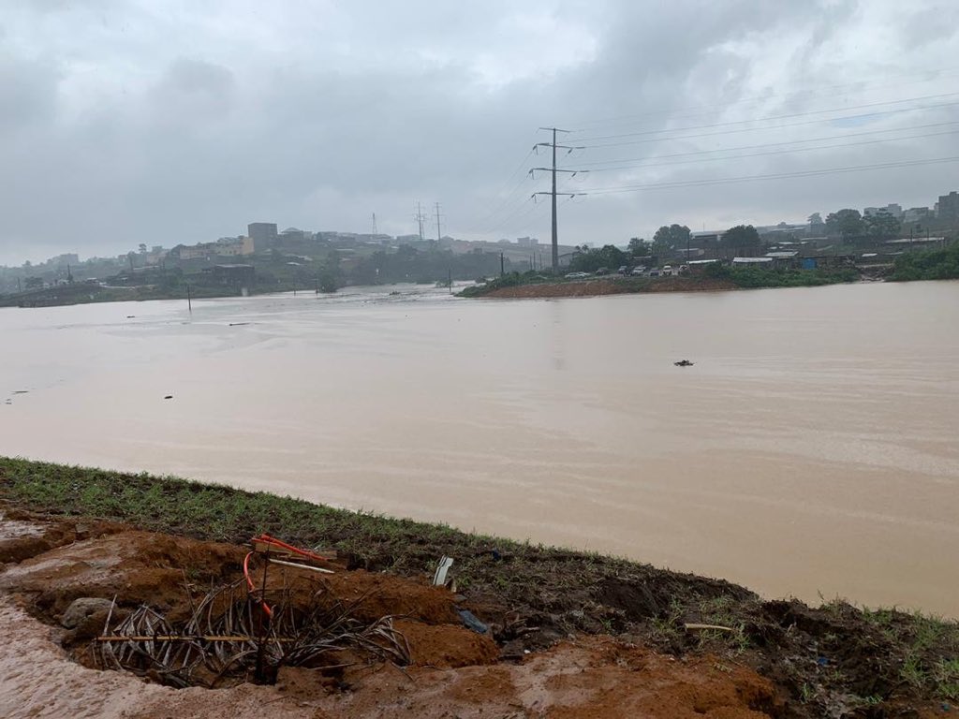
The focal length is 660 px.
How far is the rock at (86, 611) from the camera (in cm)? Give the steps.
Edge pixels: (61, 625), (111, 600)
Real span ≈ 26.9 cm
Apparent span = √((111 - 61)² + (625 - 600)²) = 56 px
Distance = focal length × real span / apparent span = 660 × 26.9 / 56 = 317.0 cm
